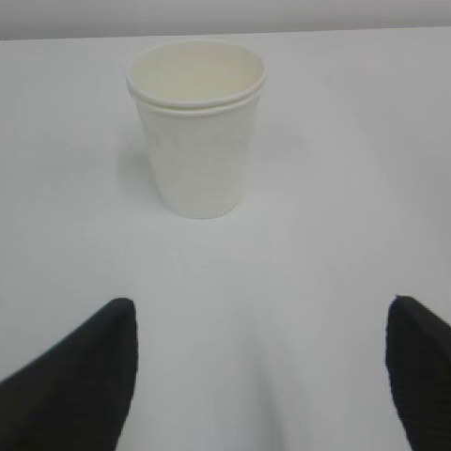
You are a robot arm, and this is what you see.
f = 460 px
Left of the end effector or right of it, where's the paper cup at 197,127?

My answer: left.

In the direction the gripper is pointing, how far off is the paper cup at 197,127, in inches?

4.9 inches in the pointing direction.

